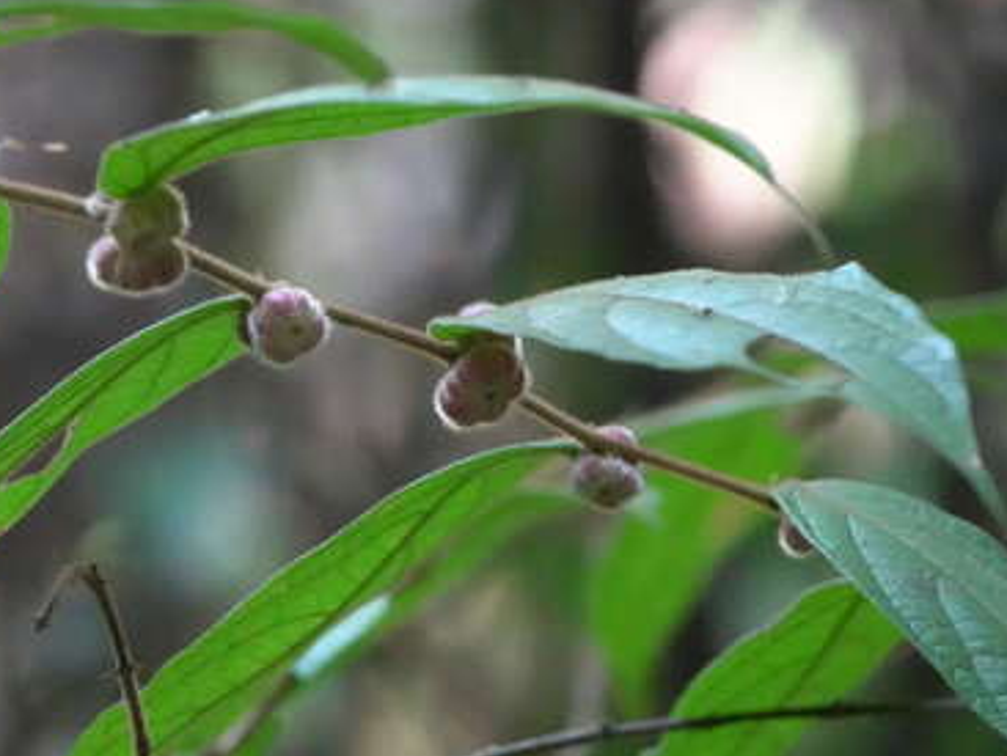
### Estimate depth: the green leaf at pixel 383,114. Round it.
33 cm

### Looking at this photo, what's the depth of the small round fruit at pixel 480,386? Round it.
34 cm

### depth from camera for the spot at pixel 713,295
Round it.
31 cm

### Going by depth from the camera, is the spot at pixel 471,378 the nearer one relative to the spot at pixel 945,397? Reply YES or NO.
NO

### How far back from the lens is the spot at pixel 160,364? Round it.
36 cm

